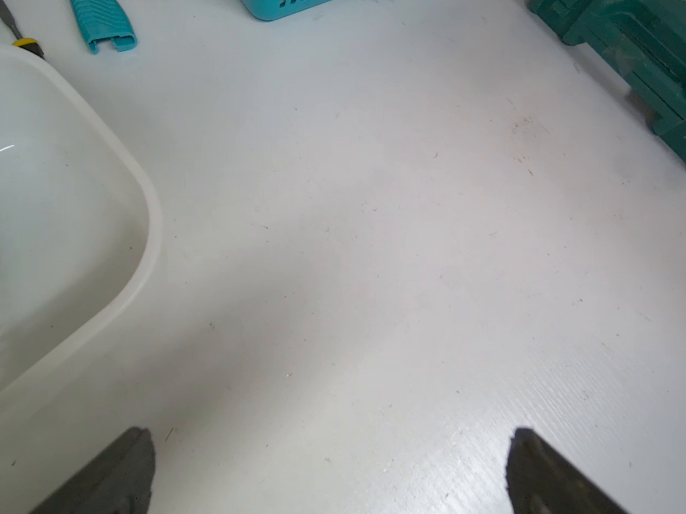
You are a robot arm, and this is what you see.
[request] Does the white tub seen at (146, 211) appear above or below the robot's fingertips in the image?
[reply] above
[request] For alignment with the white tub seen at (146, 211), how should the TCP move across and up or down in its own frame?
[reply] left by 9 centimetres, then up by 2 centimetres
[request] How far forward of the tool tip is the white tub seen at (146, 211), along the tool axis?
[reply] 10 centimetres
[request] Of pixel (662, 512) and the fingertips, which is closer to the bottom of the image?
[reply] pixel (662, 512)
